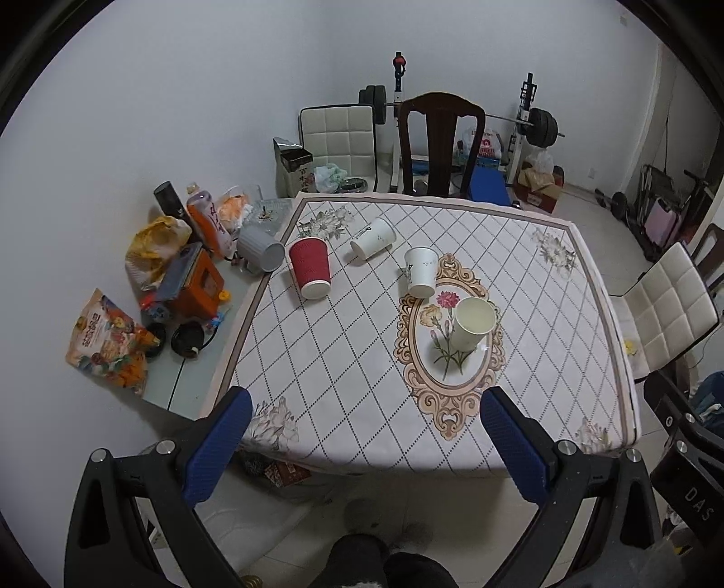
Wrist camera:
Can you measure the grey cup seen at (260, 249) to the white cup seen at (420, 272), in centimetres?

34.3

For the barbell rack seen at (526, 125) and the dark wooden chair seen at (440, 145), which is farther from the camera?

barbell rack

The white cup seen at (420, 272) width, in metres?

0.062

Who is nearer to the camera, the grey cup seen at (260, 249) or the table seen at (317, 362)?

table

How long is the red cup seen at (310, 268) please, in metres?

0.130

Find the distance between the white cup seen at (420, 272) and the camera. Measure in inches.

20.7

